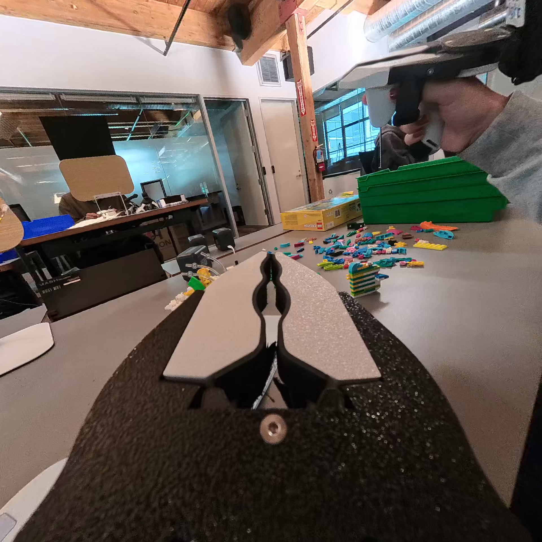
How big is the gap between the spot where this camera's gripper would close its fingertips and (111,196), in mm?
1860

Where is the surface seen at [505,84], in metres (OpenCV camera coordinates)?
(3.813, -3.040, 3.703)

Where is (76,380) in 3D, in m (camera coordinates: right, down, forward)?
(-0.222, 0.125, 0.260)

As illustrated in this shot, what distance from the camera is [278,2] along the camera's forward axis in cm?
313.3

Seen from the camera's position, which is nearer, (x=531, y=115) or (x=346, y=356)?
(x=346, y=356)

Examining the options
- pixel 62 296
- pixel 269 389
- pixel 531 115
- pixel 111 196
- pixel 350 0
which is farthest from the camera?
pixel 350 0

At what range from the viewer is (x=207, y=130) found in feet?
12.791

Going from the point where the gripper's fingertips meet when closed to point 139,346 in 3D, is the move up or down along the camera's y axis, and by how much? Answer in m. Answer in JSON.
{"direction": "down", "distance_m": 0.033}

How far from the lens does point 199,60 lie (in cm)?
362.8

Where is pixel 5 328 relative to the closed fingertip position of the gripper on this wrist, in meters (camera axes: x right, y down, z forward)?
(-0.534, 0.124, 0.314)

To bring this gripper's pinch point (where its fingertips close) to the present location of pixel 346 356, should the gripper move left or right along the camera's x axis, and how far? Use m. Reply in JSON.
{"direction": "right", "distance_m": 0.023}

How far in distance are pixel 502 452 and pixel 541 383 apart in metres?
0.069

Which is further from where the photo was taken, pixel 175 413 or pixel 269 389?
pixel 269 389

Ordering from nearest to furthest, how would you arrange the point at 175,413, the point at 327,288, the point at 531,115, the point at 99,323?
1. the point at 175,413
2. the point at 327,288
3. the point at 531,115
4. the point at 99,323

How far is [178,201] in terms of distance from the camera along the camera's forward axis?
1.978 metres

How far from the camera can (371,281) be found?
0.977 ft

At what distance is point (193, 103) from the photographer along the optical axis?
377.1 centimetres

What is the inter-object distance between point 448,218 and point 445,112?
0.330 meters

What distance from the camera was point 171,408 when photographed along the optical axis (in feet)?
0.185

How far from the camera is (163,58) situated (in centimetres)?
334.3

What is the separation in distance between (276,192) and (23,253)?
4345 millimetres

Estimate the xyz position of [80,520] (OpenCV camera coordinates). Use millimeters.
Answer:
(-32, 42, 38)

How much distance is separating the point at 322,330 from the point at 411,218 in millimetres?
599

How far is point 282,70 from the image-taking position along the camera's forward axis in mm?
4550

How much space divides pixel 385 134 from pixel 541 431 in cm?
209.5

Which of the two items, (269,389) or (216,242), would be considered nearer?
(269,389)
